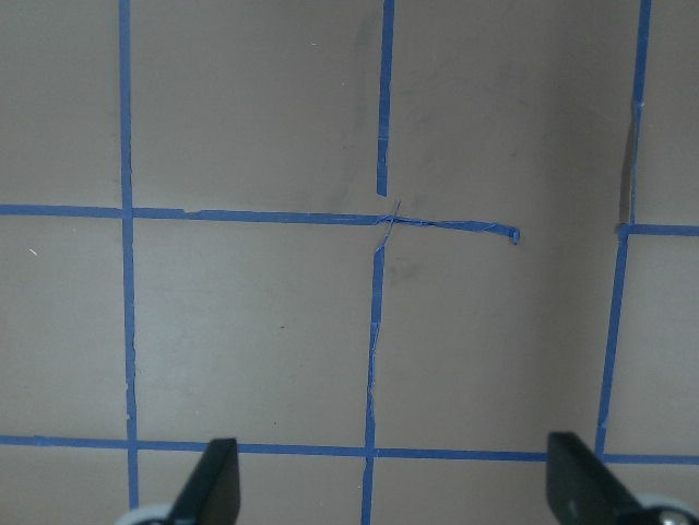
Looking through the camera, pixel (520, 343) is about 20 in away.
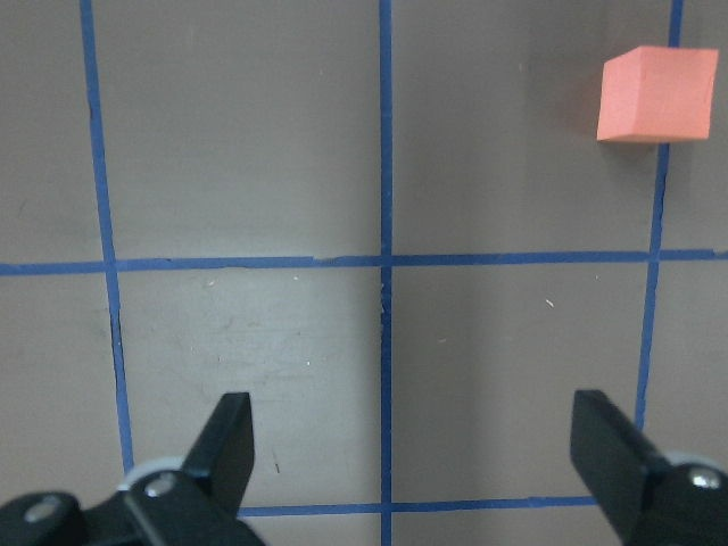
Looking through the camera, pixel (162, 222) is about 18 in away.
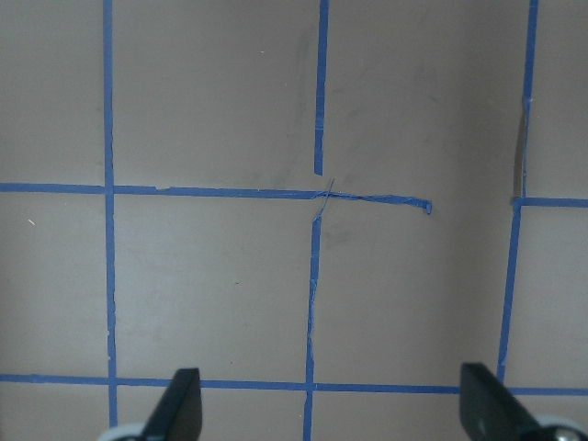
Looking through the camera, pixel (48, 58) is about 19 in away.
